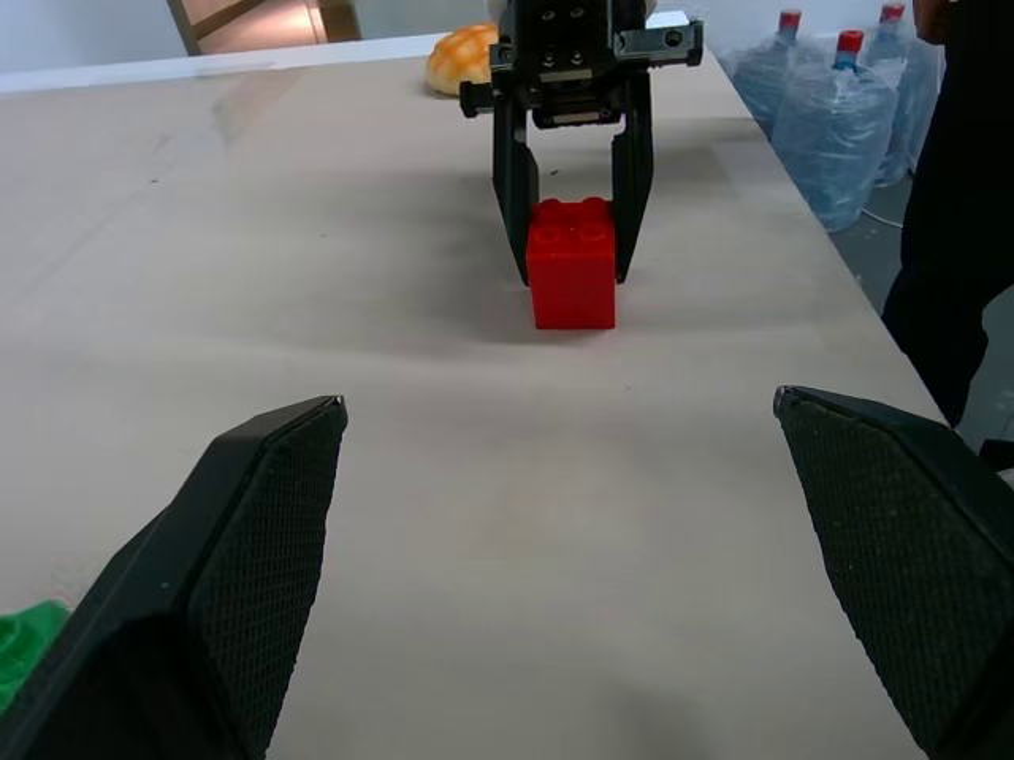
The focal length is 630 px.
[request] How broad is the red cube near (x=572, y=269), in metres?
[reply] ~0.031 metres
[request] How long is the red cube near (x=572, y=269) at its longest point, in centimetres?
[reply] ~4.8 centimetres
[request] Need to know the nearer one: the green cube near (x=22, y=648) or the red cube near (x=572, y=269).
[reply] the green cube
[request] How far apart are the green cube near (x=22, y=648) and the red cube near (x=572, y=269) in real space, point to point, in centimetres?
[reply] ~18.1 centimetres
